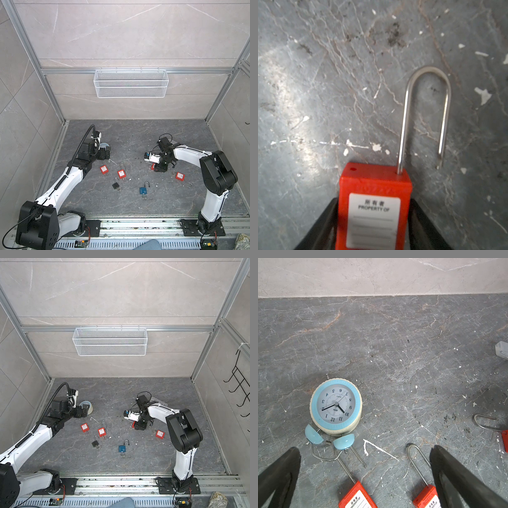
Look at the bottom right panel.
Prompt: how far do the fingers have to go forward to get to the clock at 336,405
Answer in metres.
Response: Around 0.118 metres

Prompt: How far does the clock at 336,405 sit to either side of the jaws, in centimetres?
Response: Left 4.5 centimetres

